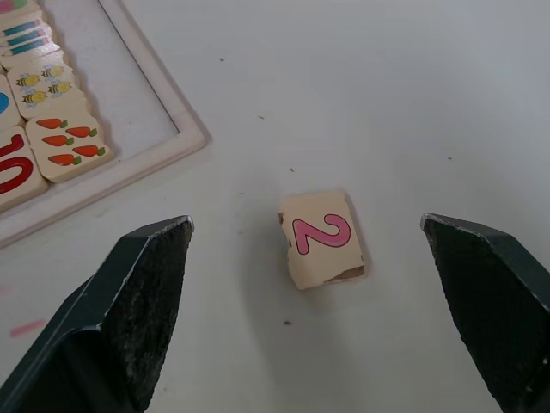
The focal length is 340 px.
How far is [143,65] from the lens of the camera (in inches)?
6.59

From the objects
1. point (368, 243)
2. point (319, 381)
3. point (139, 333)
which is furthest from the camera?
point (368, 243)

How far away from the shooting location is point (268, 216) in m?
0.134

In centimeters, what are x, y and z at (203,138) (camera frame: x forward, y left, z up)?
(14.8, 3.1, 2.9)

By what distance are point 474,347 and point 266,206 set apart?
0.083 m

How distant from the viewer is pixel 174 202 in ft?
0.449

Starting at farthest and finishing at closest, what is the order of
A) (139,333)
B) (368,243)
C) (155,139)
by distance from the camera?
(155,139), (368,243), (139,333)

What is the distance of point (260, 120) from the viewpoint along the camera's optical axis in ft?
0.509

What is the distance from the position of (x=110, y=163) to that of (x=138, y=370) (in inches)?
4.03

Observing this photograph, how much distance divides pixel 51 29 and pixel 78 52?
0.021 metres

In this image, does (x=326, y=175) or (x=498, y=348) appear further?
(x=326, y=175)

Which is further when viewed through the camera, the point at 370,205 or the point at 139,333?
the point at 370,205

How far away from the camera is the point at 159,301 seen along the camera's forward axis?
7.6cm

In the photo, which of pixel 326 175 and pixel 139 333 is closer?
pixel 139 333

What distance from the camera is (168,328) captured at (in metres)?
0.080

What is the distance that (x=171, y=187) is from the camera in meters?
0.140

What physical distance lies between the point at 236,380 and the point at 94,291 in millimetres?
65

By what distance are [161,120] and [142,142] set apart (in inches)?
0.56

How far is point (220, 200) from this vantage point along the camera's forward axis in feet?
0.450

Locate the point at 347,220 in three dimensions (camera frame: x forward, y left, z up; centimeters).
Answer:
(12.9, -2.8, -0.6)

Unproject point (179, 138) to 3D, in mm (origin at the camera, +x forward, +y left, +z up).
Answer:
(148, 42, 29)

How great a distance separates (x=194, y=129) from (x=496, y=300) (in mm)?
127

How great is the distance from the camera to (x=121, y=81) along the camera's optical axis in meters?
0.164
